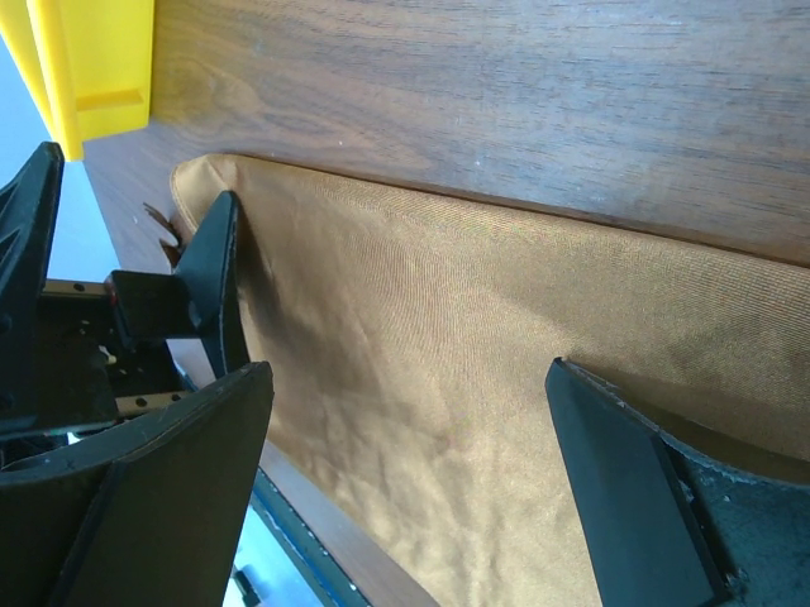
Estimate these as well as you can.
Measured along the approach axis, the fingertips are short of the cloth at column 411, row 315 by 5 cm.
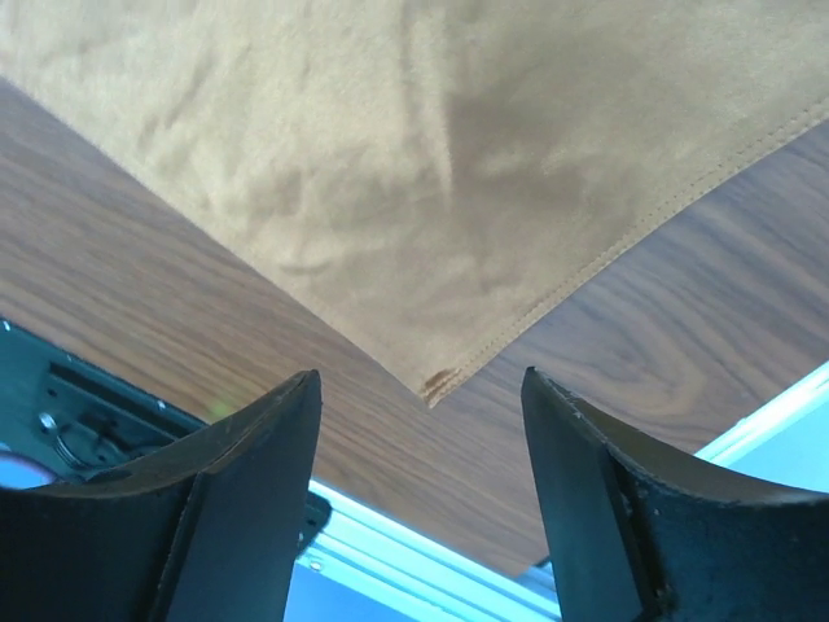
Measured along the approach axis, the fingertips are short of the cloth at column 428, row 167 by 10 cm.
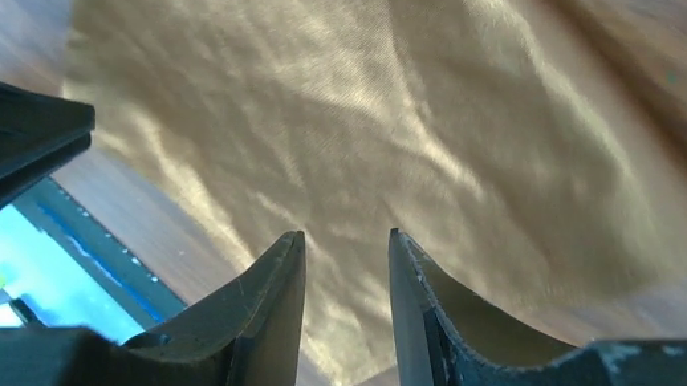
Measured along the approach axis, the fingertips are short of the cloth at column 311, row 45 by 8 cm.
